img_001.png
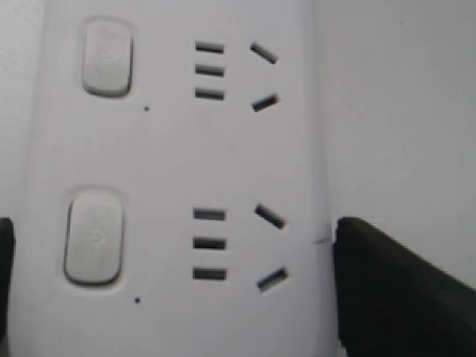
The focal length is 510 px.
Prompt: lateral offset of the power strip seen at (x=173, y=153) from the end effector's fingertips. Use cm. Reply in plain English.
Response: Roughly 0.1 cm to the left for the power strip seen at (x=173, y=153).

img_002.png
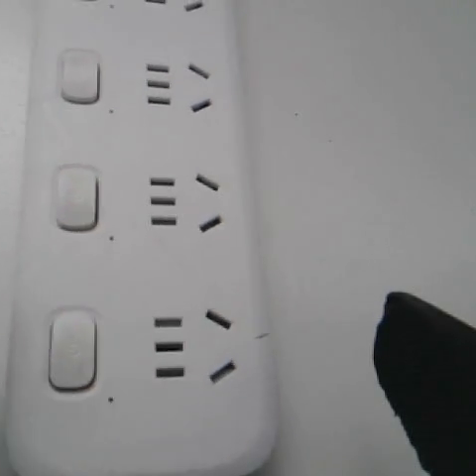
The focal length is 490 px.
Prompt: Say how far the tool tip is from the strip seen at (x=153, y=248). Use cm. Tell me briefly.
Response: Around 3.1 cm to the strip seen at (x=153, y=248).

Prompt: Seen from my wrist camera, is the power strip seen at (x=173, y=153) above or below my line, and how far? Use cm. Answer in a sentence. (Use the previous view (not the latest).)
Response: Move 2.8 cm up.

